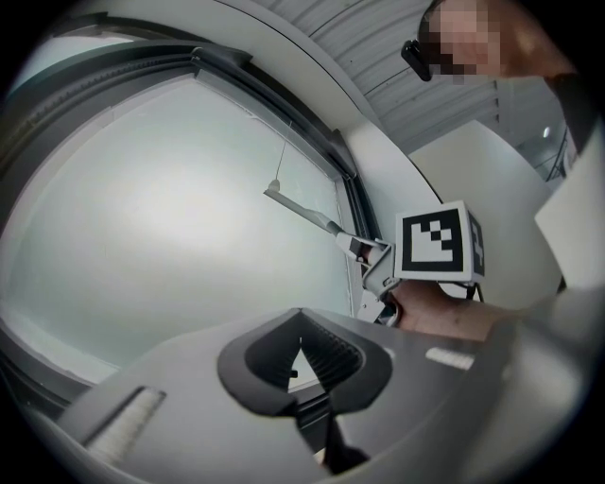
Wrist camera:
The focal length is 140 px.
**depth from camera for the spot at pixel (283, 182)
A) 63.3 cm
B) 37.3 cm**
B

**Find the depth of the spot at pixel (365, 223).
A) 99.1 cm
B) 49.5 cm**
B

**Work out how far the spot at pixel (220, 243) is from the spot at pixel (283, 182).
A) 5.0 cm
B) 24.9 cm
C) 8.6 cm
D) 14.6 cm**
B

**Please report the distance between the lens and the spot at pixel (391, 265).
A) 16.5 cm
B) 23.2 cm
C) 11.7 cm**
C

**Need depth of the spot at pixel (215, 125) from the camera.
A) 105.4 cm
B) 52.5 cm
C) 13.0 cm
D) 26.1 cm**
D

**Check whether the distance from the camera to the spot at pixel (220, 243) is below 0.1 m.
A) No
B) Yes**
A

